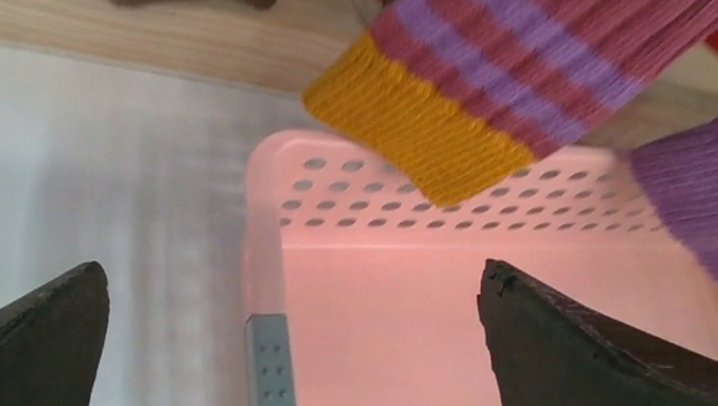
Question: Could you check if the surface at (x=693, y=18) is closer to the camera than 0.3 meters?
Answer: Yep.

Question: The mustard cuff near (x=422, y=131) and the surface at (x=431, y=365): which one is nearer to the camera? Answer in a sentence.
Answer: Between the mustard cuff near (x=422, y=131) and the surface at (x=431, y=365), the lens is nearest to the mustard cuff near (x=422, y=131).

